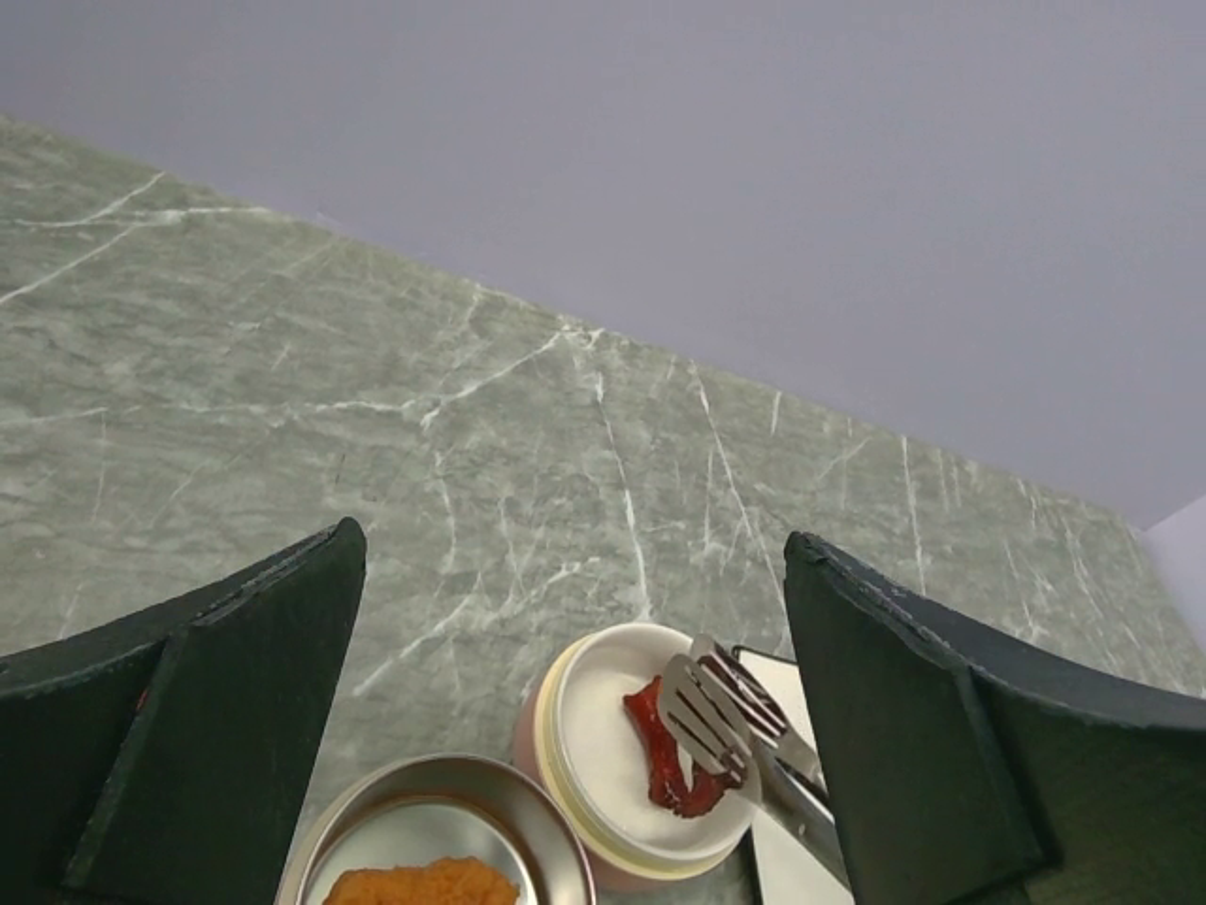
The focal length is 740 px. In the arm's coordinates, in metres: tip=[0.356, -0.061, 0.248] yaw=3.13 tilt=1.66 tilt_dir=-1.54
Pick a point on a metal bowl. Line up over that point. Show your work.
Metal bowl: pixel (455, 806)
Spot straight below the gripper: (345, 852)
Gap right in the picture ≈ 0.041 m
Gap up in the picture ≈ 0.024 m
Picture right, in the arm's axes = (cos(yaw), sin(yaw)) = (cos(3.13), sin(3.13)) = (-1.000, 0.012)
Picture up, in the arm's axes = (-sin(yaw), cos(yaw)) = (-0.012, -1.000)
Move = gap right × picture right + gap up × picture up = 0.041 × (-1.000, 0.012) + 0.024 × (-0.012, -1.000) = (-0.041, -0.024) m
Goal = tip + move = (0.356, -0.061) + (-0.041, -0.024) = (0.315, -0.085) m
Distance to move = √((-0.041)² + (-0.024)²) = 0.048 m
Lined up already (within 0.02 m)? 0.048 ≥ 0.02, so no
